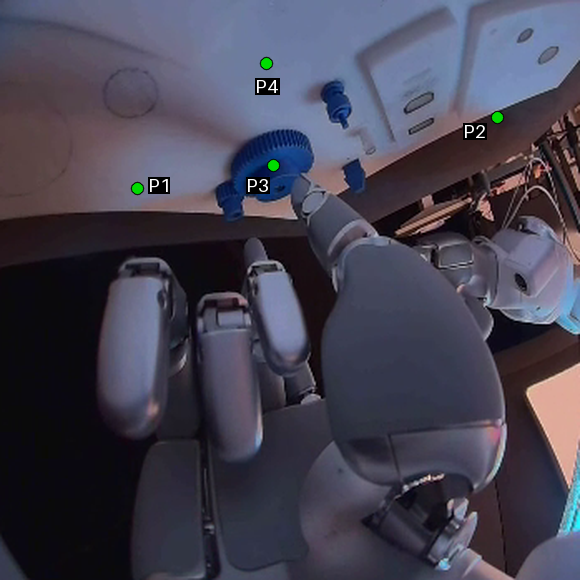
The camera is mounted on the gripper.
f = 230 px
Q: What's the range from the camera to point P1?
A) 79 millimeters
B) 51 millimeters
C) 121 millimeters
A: C) 121 millimeters
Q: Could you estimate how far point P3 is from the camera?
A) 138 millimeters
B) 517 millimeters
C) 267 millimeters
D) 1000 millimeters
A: A) 138 millimeters
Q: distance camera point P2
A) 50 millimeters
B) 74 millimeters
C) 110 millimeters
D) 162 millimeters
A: D) 162 millimeters
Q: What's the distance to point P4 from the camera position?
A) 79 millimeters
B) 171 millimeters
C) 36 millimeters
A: A) 79 millimeters
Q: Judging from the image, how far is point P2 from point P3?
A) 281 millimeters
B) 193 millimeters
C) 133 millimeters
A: A) 281 millimeters
